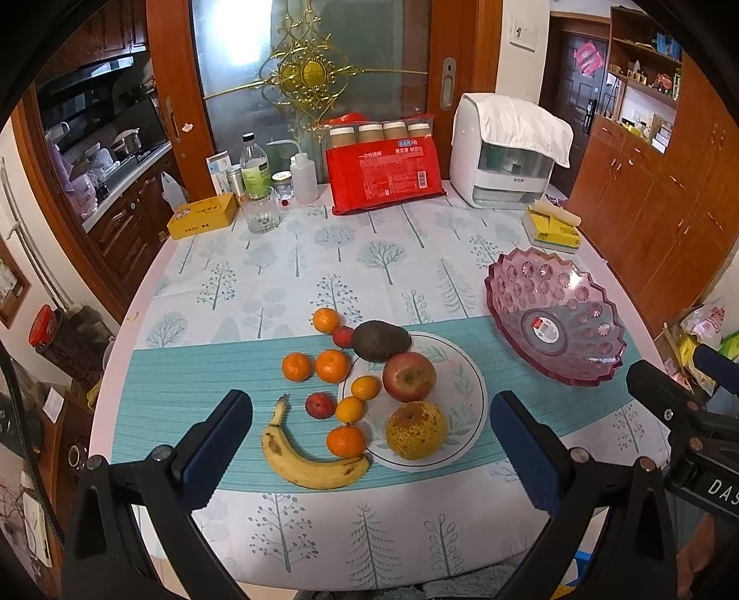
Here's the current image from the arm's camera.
**Within the frame, could more equal-width items be lined up side by side to the right of the white machine at (506, 142) than to its left?
a. yes b. no**
b.

**Would the white machine at (506, 142) appear on the left or right if this photo were shown mirrored?
a. right b. left**
b.

